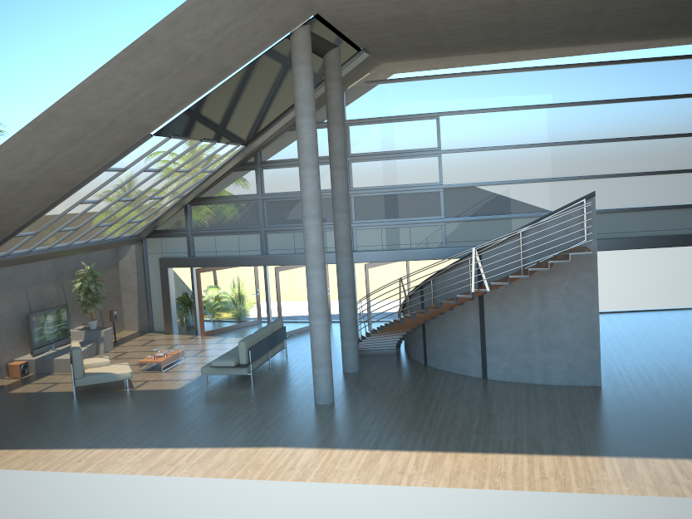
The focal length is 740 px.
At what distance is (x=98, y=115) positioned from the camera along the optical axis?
11.7 meters

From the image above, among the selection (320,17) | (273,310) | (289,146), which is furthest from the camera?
(273,310)

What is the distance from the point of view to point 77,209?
15.7m

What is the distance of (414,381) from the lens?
1498 cm

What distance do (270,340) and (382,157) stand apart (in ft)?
19.2

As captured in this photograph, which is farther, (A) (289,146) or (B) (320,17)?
(A) (289,146)

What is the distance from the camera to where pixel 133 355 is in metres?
19.0

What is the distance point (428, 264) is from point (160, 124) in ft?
77.8

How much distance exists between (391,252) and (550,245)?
19.9ft

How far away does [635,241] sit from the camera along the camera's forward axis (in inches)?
736

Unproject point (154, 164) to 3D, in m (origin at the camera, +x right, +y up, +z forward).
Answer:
(-4.14, 2.05, 15.84)

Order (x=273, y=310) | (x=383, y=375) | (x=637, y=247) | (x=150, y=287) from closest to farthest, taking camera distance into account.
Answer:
(x=383, y=375)
(x=637, y=247)
(x=150, y=287)
(x=273, y=310)

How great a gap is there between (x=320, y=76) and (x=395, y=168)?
369 centimetres

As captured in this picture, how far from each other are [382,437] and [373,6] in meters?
7.34

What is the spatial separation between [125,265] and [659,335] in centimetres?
1512

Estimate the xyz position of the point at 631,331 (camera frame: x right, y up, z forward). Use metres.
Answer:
(7.05, -1.78, 18.40)

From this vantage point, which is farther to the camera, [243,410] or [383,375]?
[383,375]

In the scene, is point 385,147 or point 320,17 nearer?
point 320,17

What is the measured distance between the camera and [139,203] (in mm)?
18239

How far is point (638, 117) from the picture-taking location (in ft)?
61.3

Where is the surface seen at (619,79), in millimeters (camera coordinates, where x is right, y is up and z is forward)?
(6858, 4527, 18627)

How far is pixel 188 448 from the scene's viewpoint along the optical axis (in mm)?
11795

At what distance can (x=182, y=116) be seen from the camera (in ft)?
45.7
